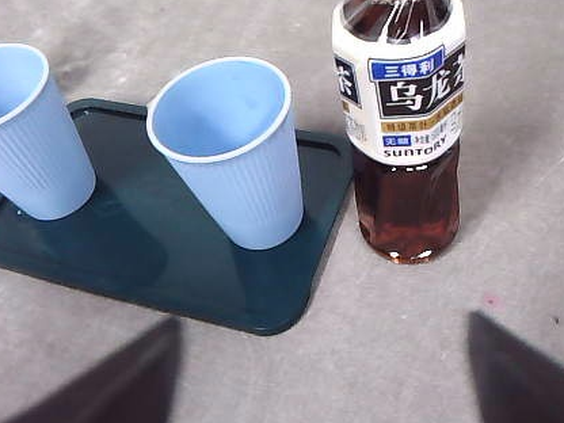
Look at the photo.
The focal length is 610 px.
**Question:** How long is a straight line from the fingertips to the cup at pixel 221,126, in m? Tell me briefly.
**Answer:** Close to 0.281m.

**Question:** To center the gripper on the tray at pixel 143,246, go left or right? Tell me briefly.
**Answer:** Left.

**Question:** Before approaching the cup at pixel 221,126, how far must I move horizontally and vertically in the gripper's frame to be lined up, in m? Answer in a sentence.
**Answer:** You'd move 0.064m left and 0.033m down.

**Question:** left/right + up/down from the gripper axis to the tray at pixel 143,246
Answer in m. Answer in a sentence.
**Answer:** Move 0.123m left and 0.119m down.

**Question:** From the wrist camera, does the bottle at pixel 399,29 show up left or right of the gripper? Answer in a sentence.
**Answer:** It's right for the bottle at pixel 399,29.

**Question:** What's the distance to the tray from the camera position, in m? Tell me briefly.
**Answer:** Looks like 0.422m.

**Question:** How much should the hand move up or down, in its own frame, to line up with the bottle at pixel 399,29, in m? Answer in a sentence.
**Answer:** You need 0.041m up.

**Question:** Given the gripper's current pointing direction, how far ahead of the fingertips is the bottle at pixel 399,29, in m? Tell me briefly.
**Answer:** Close to 0.156m.

